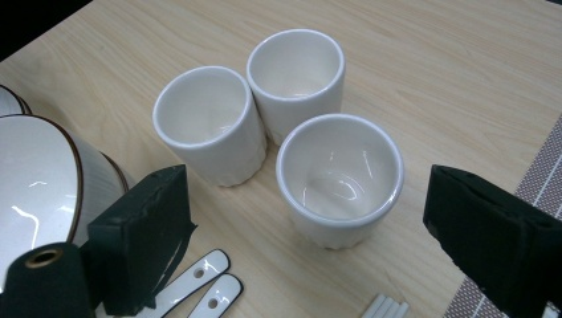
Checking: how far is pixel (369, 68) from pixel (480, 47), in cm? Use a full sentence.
In the real scene, pixel (369, 68) and pixel (480, 47) are separated by 10.1 centimeters, point to point.
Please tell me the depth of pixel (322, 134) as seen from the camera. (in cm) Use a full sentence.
The distance from the camera to pixel (322, 134) is 16.4 centimeters.
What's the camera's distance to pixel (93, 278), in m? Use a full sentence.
Measured from the camera, pixel (93, 278) is 0.060 meters away.
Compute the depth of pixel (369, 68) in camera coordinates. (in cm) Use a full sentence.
The camera sees pixel (369, 68) at a depth of 25.9 centimeters.
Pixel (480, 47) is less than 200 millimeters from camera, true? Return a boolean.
false
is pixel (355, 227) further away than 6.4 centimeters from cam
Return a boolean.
true
